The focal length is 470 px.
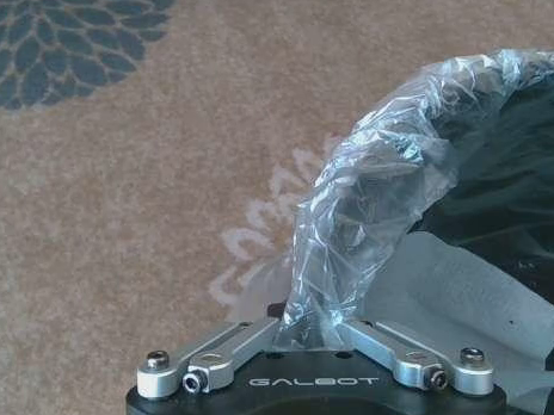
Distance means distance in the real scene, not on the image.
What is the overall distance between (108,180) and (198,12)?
0.916ft

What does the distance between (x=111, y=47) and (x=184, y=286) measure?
33.2 centimetres

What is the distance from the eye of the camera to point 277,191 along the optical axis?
545mm

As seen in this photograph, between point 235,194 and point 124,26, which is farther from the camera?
point 124,26

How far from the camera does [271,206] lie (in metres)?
0.536

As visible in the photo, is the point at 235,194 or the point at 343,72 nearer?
the point at 235,194

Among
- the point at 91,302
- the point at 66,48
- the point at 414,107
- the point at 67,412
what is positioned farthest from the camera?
the point at 66,48

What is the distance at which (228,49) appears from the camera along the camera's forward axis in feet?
2.041

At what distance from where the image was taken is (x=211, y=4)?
2.137 feet

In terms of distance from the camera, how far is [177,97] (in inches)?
22.86

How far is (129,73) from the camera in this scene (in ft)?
1.924

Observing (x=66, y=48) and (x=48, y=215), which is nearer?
(x=48, y=215)

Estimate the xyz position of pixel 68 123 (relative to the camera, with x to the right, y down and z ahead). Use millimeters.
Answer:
(-245, -99, 547)

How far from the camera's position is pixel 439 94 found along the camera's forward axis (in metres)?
0.179

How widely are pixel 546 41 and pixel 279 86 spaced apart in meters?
0.430

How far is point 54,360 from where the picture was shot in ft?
1.447

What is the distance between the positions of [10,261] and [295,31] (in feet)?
1.503

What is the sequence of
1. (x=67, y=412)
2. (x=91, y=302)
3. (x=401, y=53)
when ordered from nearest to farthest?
(x=67, y=412) < (x=91, y=302) < (x=401, y=53)

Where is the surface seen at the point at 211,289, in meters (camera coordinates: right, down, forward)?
(-0.068, 0.085, 0.488)

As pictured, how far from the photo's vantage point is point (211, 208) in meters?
0.526

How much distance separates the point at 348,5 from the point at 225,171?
0.334 m

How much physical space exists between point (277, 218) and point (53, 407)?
0.938 feet

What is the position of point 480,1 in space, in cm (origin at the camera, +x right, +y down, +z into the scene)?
(31.7, -32.2, 72.6)
